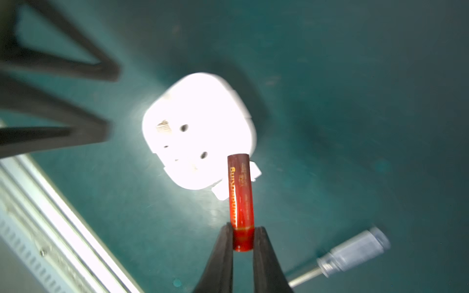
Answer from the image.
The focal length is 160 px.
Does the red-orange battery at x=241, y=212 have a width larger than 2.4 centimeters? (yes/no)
no
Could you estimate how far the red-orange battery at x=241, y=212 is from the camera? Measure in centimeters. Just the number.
8.9
